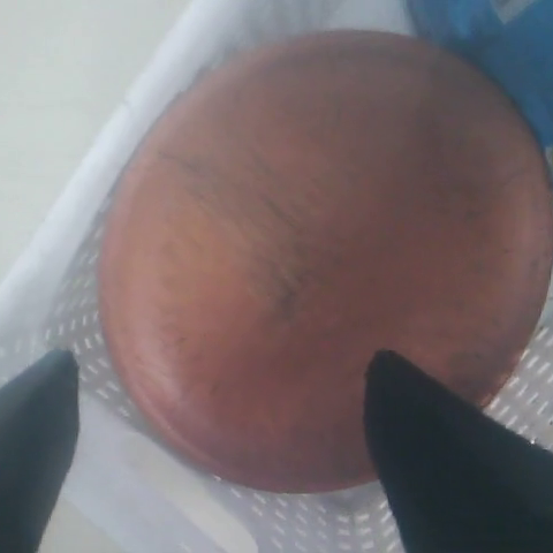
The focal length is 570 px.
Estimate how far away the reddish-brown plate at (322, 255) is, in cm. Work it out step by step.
Physical size ≈ 14.3 cm
Opposite edges: (123, 384), (524, 124)
Size in pixels = sqrt((524 - 123)^2 + (384 - 124)^2) = 478 px
Distance from the camera = focal length * physical size / size in pixels = 570 * 14.3 / 478 = 17.1 cm
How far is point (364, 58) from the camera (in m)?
0.17
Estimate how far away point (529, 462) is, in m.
0.07
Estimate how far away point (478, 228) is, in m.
0.18
